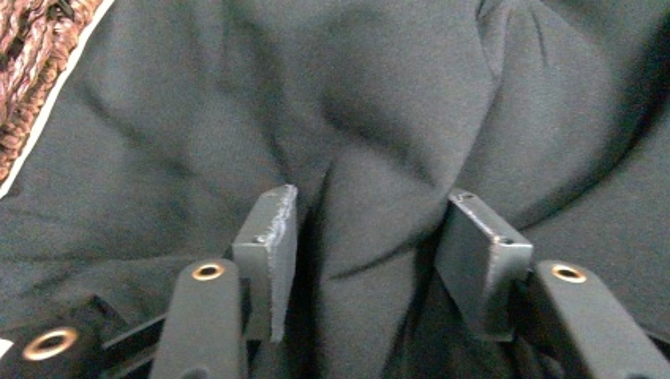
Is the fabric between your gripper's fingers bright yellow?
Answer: No, it's black or dark grey.
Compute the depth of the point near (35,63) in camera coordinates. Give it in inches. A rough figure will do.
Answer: 4 inches, roughly.
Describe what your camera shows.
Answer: Dark, wrinkled fabric fills most of the view, and the two grey fingers of the gripper reach in from the bottom with a fold of it between them. In the top left corner there is a brown, braided or woven-looking item with a pale edge beside it.
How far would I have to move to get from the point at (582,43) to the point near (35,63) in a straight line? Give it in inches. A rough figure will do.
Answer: 7 inches or so.
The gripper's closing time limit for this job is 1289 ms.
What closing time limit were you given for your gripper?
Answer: 1289 ms
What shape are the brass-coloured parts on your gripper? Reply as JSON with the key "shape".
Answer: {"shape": "ring"}
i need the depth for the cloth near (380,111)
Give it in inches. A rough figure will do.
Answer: Approximately 4 inches.
